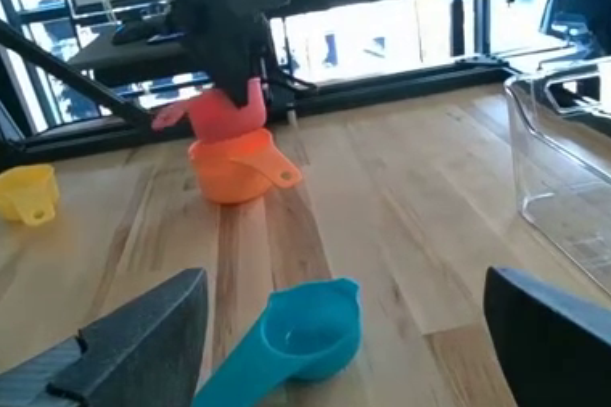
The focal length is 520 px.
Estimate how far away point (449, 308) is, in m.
0.342
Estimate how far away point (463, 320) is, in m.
0.330
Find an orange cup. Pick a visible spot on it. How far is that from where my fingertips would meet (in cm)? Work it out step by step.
Where the fingertips would meet: pixel (352, 288), depth ≈ 10.9 cm
Orange cup: pixel (240, 164), depth ≈ 49.3 cm
Forward = object depth - fingertip depth = 49.3 - 10.9 = 38.4 cm
Right of the fingertips ≈ -6.9 cm
Down from the fingertips ≈ -5.1 cm
Straight-line distance = sqrt(forward^2 + right^2 + down^2) = sqrt(38.4^2 + (-6.9)^2 + (-5.1)^2) = 39.3 cm
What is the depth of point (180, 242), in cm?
47.4
